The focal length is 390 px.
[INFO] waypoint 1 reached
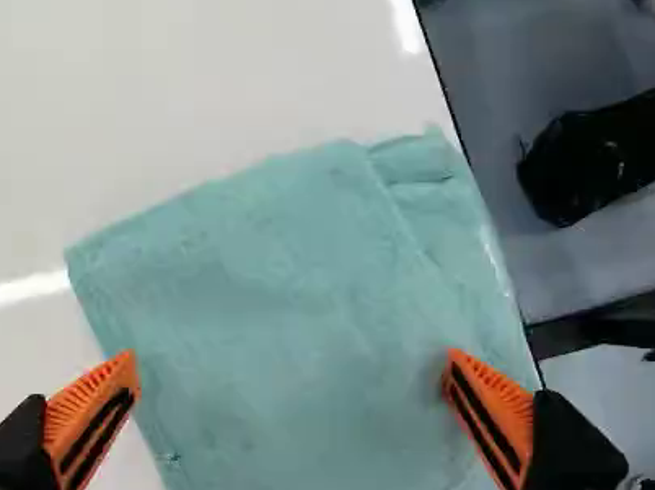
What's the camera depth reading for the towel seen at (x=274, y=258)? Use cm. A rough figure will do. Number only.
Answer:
19
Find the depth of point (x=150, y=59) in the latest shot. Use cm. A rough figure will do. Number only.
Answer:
22
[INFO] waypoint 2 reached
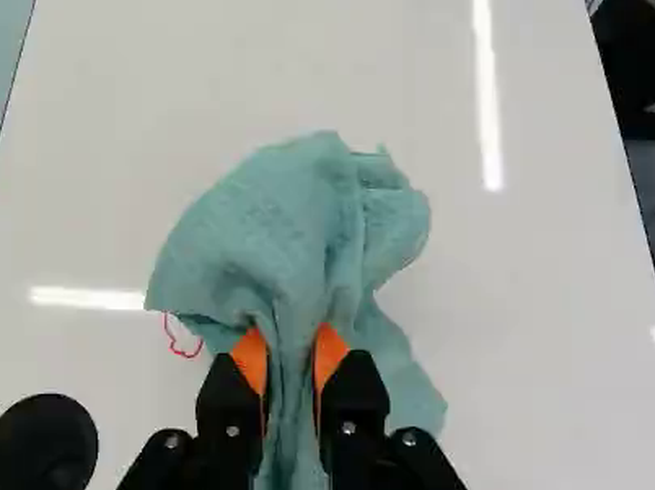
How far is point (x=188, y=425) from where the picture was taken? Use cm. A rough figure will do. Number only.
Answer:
29
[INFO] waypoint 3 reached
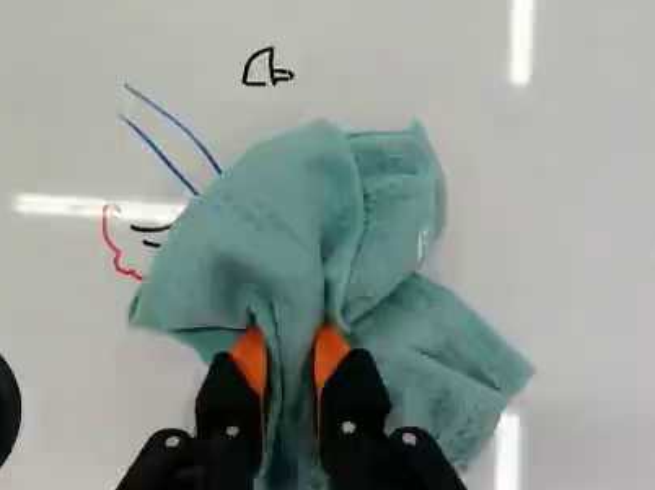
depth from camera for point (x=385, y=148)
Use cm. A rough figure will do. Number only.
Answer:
21
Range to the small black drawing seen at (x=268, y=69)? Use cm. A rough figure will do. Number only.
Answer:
23
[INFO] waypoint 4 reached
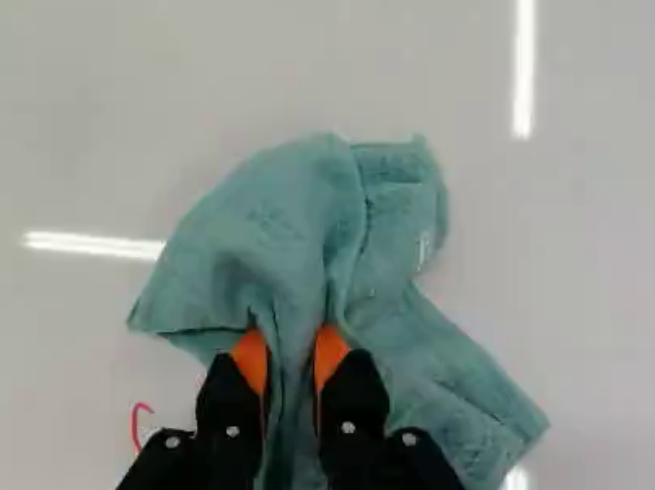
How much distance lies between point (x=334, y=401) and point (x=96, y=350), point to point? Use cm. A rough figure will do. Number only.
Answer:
15
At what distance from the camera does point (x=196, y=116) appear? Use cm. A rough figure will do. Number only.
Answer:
23
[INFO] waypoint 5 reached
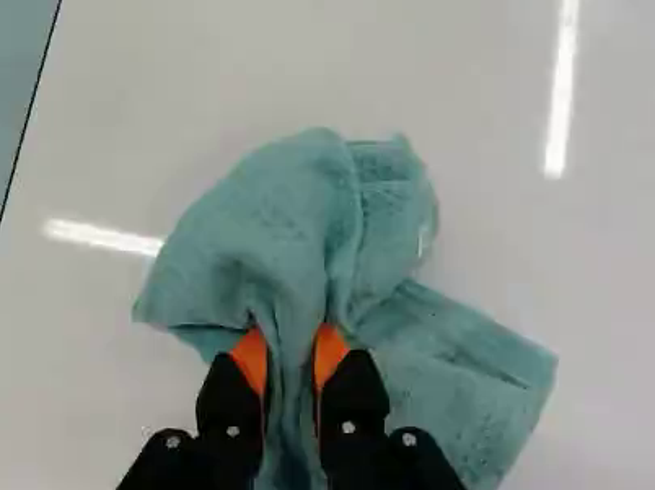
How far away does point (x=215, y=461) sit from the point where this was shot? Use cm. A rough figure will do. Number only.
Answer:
11
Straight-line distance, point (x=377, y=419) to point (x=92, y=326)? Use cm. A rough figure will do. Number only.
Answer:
17
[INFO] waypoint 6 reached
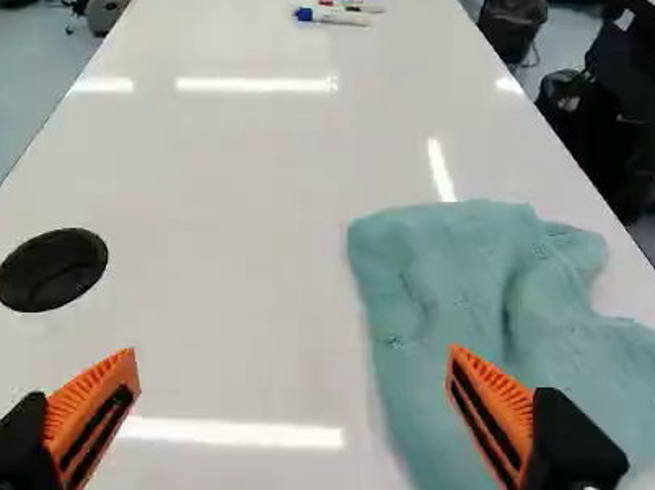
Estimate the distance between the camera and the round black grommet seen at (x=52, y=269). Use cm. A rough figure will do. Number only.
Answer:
30
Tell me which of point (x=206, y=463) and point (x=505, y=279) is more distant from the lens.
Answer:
point (x=505, y=279)
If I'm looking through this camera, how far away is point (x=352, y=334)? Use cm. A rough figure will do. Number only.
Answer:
29
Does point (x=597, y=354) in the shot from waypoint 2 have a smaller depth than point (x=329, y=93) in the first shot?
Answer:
no
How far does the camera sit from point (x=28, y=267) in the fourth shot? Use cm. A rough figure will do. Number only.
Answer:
20
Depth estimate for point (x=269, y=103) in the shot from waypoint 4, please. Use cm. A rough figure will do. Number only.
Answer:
24
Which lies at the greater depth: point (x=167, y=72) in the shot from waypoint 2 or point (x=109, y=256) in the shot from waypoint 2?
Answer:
point (x=167, y=72) in the shot from waypoint 2
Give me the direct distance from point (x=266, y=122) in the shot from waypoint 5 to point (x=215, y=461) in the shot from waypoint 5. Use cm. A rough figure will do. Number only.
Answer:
19
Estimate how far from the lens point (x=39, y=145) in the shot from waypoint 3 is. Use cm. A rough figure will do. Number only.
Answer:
21
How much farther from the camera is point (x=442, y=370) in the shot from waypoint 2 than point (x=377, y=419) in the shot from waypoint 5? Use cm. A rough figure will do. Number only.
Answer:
20
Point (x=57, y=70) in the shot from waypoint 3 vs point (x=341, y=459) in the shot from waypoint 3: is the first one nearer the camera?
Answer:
no
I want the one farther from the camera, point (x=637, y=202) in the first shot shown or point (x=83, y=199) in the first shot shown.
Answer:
point (x=637, y=202) in the first shot shown
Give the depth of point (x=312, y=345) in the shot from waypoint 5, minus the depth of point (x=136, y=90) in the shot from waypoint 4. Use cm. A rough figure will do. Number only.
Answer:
-9
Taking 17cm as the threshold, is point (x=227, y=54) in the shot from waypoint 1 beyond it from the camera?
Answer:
yes
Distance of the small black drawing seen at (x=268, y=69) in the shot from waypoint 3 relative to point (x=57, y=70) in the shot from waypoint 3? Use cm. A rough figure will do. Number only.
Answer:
12
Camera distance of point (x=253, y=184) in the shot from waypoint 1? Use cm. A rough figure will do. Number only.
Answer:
20
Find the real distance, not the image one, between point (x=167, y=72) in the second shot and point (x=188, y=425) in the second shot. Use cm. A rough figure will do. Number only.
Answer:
34
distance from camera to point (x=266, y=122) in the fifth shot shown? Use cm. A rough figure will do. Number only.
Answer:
24
